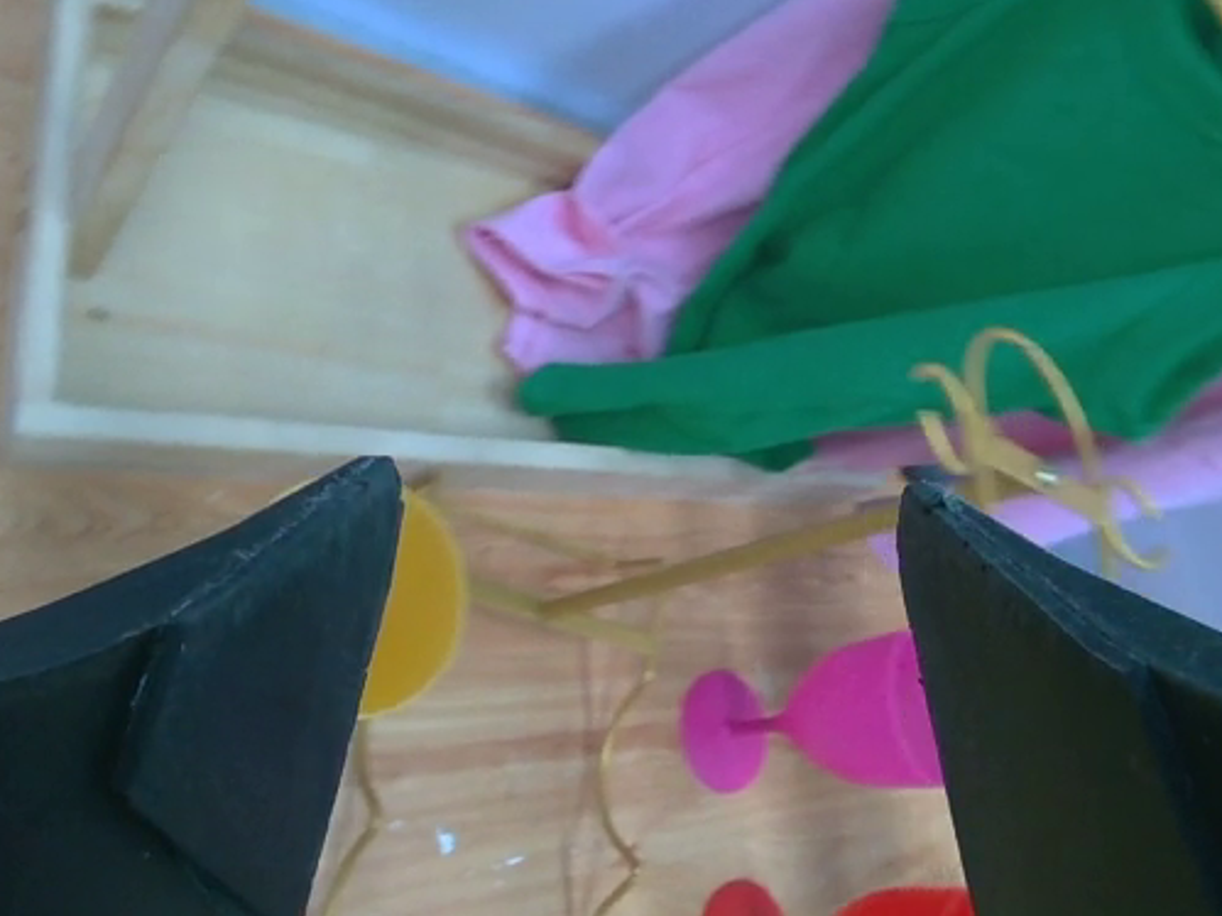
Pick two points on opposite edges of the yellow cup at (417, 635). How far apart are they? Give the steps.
Real size ~ 6.6 cm
Endpoints: (403, 704), (442, 517)
Size in pixels = sqrt((442 - 403)**2 + (704 - 517)**2) = 191 px
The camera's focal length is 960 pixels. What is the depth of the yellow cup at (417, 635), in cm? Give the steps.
Depth = focal length * real size / size in pixels = 960 * 6.6 / 191 = 33.2 cm
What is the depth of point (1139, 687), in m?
0.07
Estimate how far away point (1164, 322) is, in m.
0.42
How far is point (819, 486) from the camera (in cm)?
69.1
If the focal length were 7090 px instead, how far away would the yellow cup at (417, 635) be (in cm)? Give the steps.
Depth = focal length * real size / size in pixels = 7090 * 6.6 / 191 = 245.0 cm
